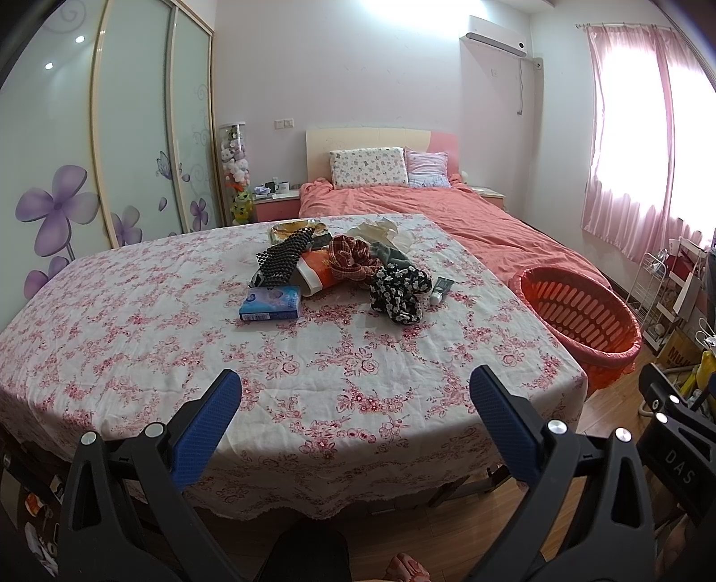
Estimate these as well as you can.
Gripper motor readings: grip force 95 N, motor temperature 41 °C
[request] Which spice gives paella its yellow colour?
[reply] Saffron
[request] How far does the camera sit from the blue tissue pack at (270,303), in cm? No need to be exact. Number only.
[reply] 32
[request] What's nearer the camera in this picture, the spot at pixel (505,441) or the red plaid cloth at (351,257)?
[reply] spot at pixel (505,441)
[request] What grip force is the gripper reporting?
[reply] The gripper is reporting a grip force of 95 N.
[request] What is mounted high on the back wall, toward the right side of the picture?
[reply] An air conditioner
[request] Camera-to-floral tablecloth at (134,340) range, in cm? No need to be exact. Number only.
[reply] 28
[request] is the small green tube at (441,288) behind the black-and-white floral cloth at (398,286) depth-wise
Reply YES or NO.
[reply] YES
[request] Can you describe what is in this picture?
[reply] A bedroom seen from a robot's camera, with a cloth-covered table holding a small pile of fabrics in front, a bed behind it, and black gripper parts along the bottom edge.
